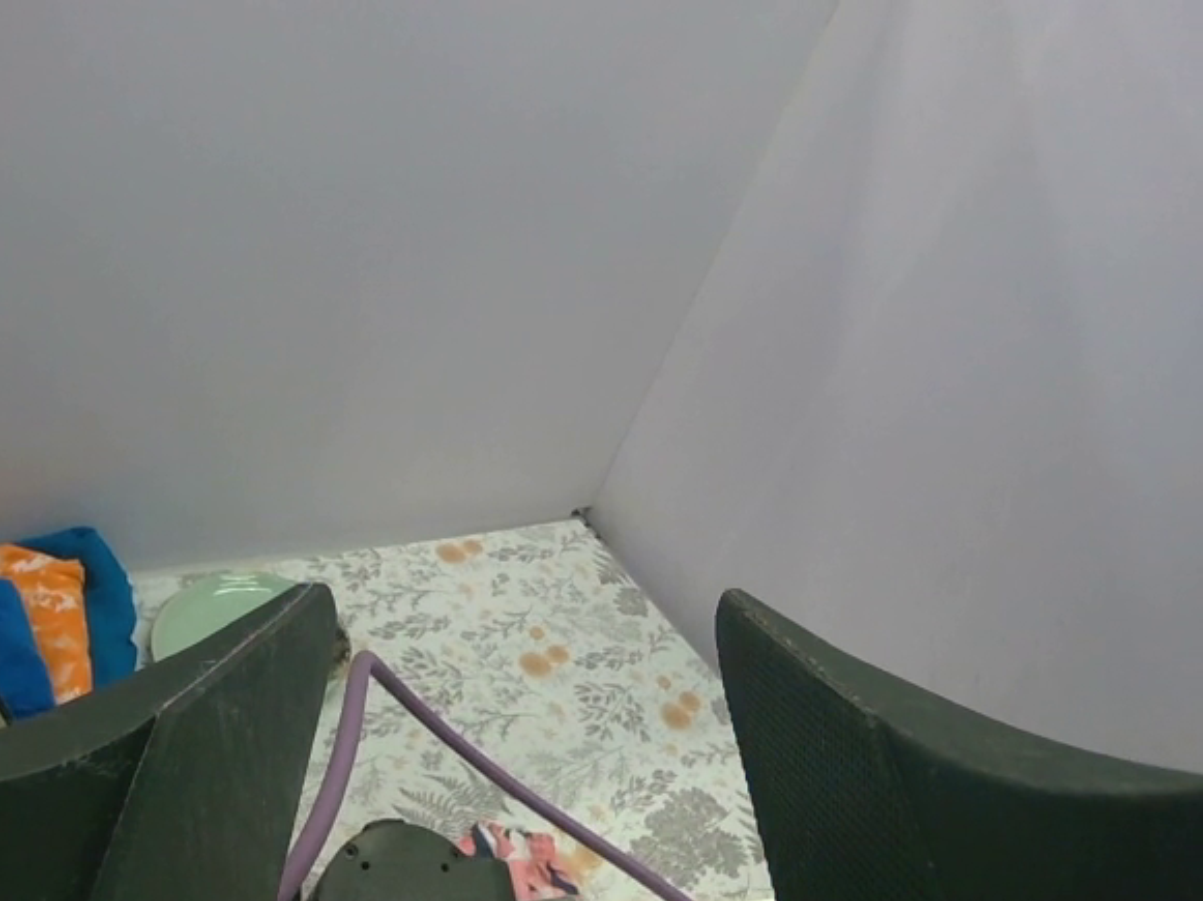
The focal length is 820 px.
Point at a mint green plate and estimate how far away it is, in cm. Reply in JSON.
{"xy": [218, 599], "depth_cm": 88.7}
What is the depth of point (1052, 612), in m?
0.787
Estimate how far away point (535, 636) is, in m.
1.013
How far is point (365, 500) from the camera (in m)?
1.011
